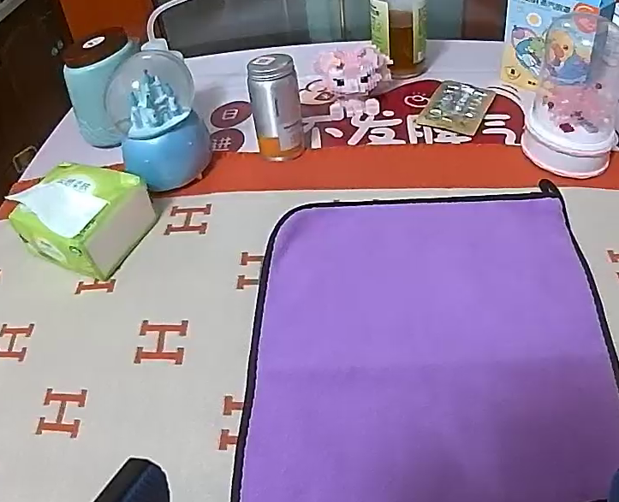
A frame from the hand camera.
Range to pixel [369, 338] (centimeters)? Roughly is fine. about 41 cm
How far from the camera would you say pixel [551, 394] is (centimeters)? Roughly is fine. about 35 cm
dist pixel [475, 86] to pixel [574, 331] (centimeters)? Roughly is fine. about 40 cm
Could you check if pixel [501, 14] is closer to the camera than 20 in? no
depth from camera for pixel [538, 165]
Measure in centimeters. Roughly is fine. about 53 cm
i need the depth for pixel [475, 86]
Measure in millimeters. about 657 mm
